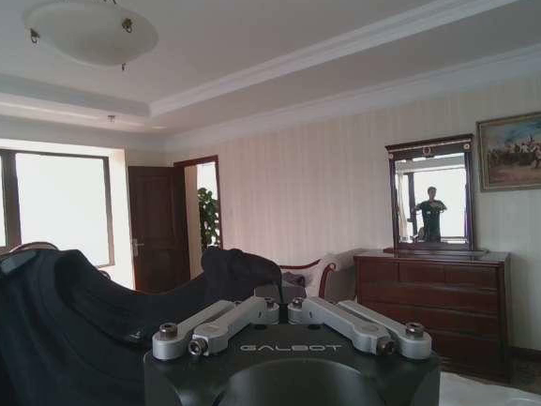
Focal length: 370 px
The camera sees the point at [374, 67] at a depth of 312.3 cm.
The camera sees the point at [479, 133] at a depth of 314.1 cm.
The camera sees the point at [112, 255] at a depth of 520.1 cm.
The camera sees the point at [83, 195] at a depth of 504.5 cm.
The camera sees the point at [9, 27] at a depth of 219.4 cm.
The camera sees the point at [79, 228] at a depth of 497.8 cm.
